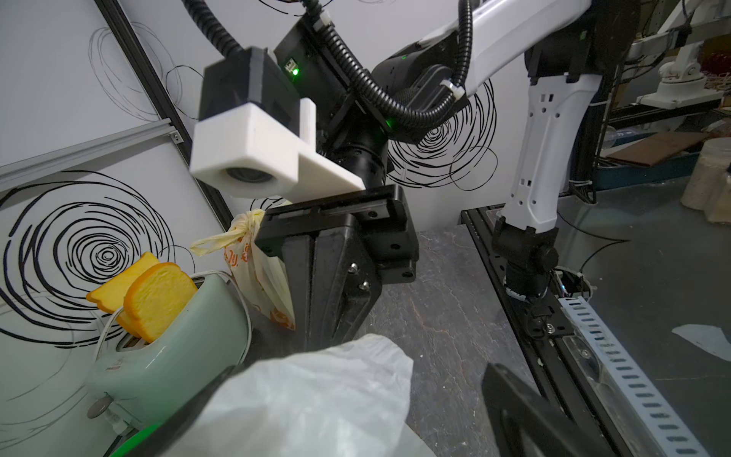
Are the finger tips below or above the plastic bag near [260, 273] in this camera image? In the camera image, the finger tips are below the plastic bag near [260, 273].
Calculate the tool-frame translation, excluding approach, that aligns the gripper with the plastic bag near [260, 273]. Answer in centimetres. Go 19.2cm to the left and 19.3cm down.
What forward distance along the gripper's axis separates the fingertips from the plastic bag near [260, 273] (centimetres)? 32.8cm ahead.
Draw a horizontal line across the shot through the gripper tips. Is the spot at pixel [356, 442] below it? Yes.
